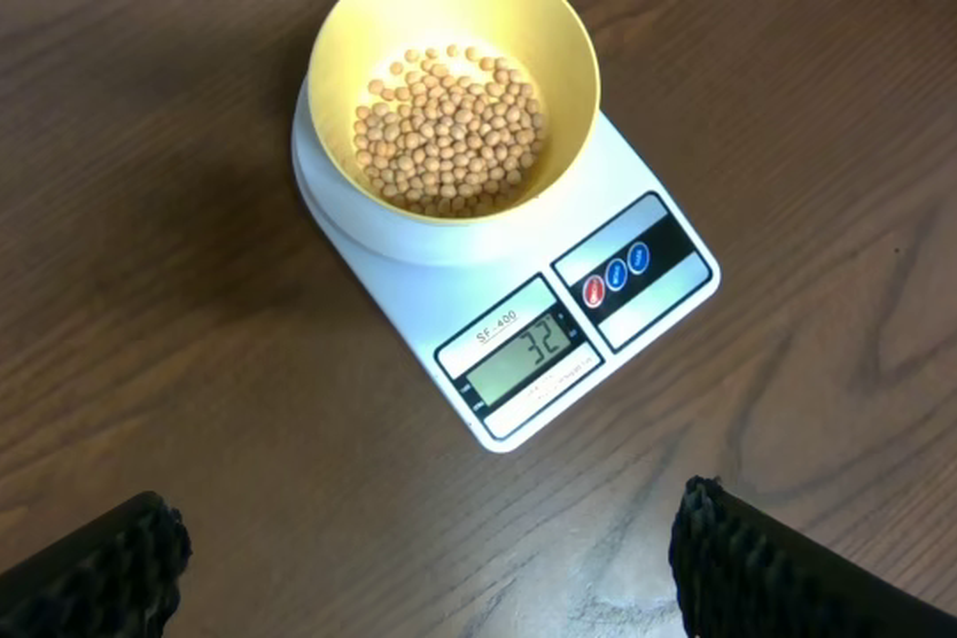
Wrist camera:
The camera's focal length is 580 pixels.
Tool tip moves 12 inches along its heading. Still short of the white scale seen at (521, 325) afterwards? (Y/N) -> N.
What translation, sideways and vertical only, points the jaws at the pale yellow bowl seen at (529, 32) (inches)? -> Right by 1.8 inches; up by 2.9 inches.
How far in front of the tool tip does the pale yellow bowl sit along the approach axis, ignoring sideways offset (inches)? -> 8.6 inches.
For alignment with the white scale, what lateral step should the arm take (inches)? -> Right by 1.8 inches.
